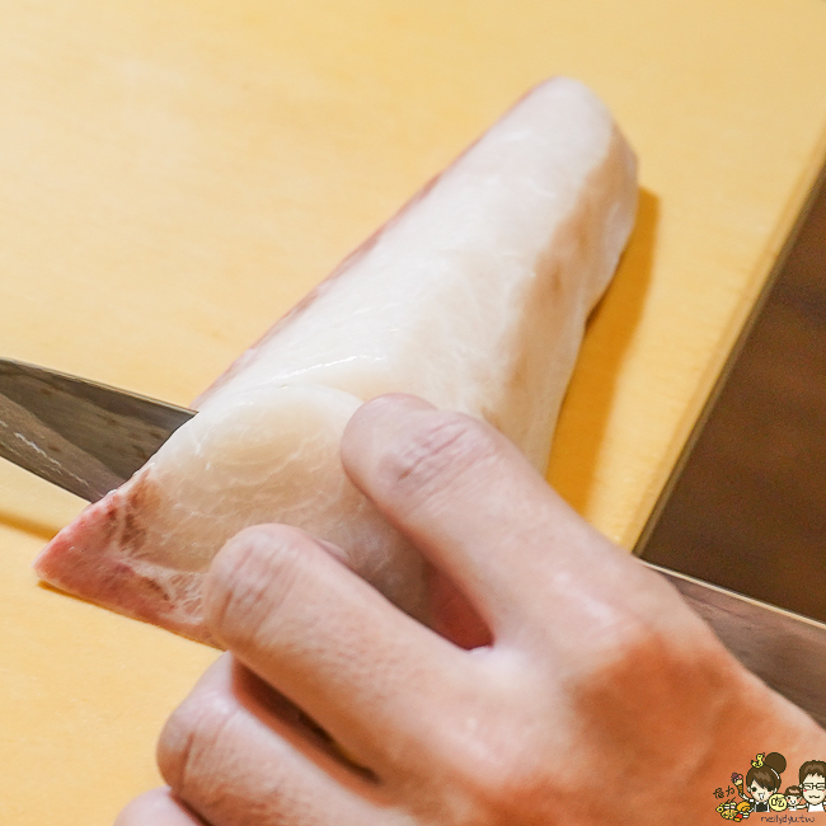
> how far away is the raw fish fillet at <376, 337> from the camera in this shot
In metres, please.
0.324 metres
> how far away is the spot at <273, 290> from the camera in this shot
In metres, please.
0.396 metres
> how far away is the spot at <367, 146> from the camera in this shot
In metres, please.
0.443 metres
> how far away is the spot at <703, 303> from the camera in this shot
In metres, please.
0.406 metres
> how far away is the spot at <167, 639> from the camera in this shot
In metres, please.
0.322 metres
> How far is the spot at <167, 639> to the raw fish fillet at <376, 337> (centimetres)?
8.7 centimetres
